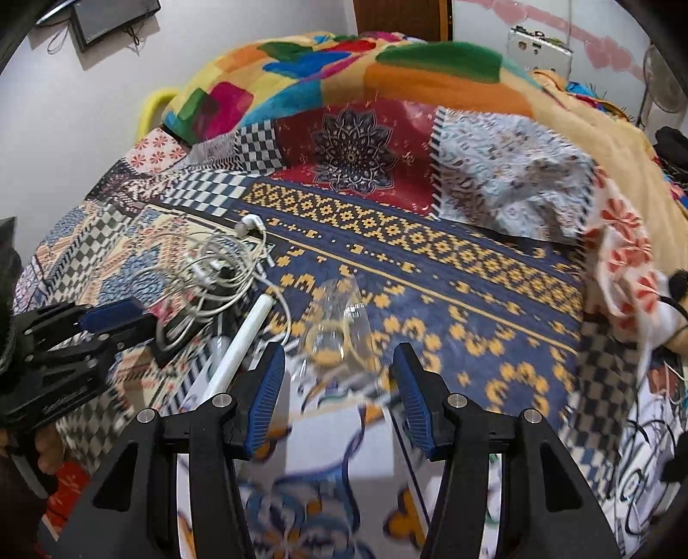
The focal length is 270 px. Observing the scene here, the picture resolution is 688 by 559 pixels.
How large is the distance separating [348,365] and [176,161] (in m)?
0.62

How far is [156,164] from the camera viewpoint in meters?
0.48

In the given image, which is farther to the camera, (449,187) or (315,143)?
(315,143)

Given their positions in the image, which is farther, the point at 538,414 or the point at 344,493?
the point at 344,493

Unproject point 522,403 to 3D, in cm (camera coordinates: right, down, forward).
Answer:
(9.9, 6.3, 10.4)

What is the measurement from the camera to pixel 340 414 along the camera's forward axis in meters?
0.12

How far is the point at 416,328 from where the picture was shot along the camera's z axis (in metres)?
0.14

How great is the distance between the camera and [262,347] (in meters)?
0.15

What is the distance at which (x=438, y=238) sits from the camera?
0.17m

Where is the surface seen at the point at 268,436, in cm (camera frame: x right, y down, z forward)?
(-3.6, 8.0, 12.0)

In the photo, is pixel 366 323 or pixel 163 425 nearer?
pixel 163 425

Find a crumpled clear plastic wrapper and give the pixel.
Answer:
(338, 327)

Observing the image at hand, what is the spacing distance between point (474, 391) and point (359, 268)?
0.326 feet

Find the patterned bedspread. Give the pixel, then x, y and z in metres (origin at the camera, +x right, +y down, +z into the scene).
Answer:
[452,275], at (0.071, -0.005, 0.151)

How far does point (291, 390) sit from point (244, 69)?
604mm

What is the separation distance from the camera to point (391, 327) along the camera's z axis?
141 mm

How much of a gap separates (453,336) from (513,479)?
0.298 feet

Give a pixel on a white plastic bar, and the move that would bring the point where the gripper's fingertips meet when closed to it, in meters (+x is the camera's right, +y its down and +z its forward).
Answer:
(240, 343), offset (-0.052, -0.005, 0.005)

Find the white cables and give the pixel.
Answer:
(215, 271)

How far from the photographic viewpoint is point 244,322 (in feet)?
0.47

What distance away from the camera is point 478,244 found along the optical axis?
0.16m
